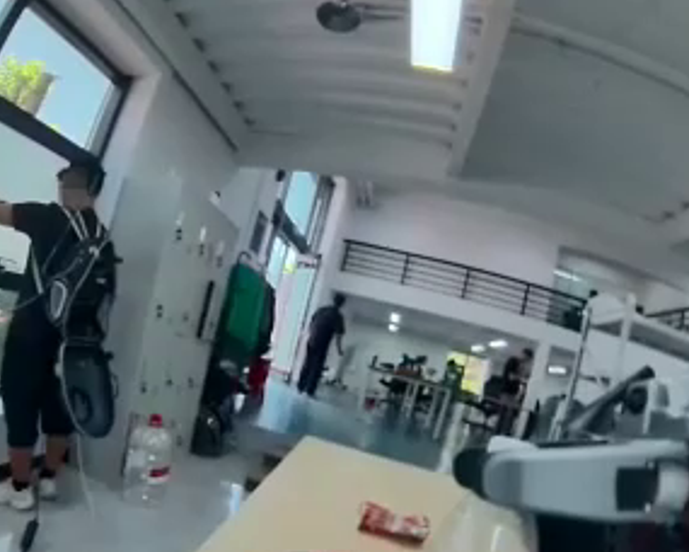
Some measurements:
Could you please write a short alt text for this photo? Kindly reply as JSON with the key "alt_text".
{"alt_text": "Tilted view of a bright indoor workspace with people standing, a pale table in the foreground and a railed upper level behind"}
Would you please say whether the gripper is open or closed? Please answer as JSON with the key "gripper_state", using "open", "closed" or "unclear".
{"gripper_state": "unclear"}
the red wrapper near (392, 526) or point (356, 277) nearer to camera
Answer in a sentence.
In the comparison between the red wrapper near (392, 526) and point (356, 277), the closer to the camera is the red wrapper near (392, 526).
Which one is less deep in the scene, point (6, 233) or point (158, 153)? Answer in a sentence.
Out of point (6, 233) and point (158, 153), closest to the camera is point (6, 233).
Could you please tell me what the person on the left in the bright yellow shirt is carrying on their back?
The shirt is black; they're carrying a backpack.
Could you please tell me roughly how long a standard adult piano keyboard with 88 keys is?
About 1.2 metres
